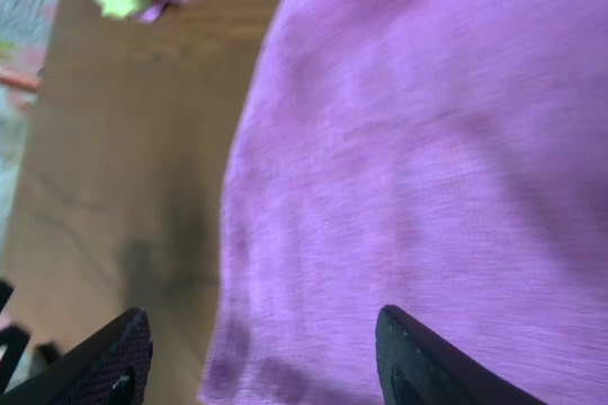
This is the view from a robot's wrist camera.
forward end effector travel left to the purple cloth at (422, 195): 97 millimetres
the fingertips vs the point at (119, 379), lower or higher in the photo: higher
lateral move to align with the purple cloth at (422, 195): 82 millimetres right
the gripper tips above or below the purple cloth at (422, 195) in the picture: below
